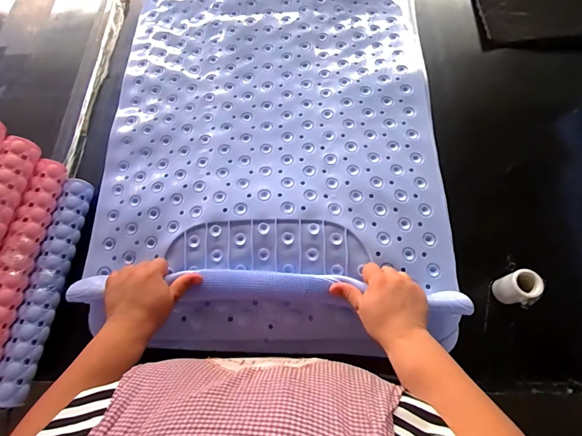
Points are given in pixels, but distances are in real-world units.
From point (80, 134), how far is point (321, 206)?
550 mm

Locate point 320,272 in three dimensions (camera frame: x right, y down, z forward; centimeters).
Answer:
(4.6, 8.5, 55.5)

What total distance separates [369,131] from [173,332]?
0.480 metres

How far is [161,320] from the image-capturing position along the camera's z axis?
19.44 inches

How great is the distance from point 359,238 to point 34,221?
21.20 inches

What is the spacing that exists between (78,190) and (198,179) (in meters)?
0.225

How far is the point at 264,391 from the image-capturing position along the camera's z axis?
1.008 ft

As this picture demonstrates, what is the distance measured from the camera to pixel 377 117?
0.662 meters

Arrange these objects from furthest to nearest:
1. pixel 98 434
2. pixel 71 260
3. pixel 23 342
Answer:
1. pixel 71 260
2. pixel 23 342
3. pixel 98 434

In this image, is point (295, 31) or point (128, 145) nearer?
point (128, 145)

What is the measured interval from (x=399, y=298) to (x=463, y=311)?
0.388ft

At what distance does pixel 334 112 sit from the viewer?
0.664 metres

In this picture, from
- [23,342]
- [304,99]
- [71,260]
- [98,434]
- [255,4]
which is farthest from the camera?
[255,4]

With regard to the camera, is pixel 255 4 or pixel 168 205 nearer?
pixel 168 205

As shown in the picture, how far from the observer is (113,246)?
585 mm

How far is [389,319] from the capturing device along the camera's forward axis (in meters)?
0.460

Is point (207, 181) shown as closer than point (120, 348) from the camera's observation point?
No

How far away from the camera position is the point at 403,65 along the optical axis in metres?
0.703

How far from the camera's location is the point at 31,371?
1.740 ft

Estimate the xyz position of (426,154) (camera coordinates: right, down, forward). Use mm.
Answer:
(239, -112, 634)

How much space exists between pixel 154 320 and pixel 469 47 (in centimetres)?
85.8

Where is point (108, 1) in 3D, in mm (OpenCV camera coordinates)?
(-459, -543, 878)

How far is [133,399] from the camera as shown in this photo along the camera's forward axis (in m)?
0.303
